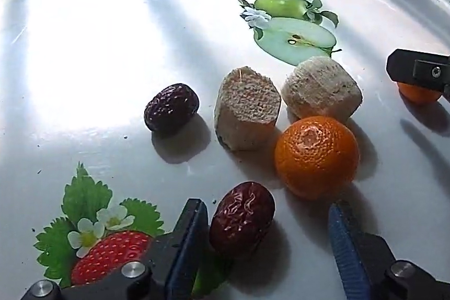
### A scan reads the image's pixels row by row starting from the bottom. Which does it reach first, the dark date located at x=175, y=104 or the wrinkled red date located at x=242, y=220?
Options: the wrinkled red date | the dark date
the wrinkled red date

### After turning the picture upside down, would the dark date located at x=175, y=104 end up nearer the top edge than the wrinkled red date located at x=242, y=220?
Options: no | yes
no

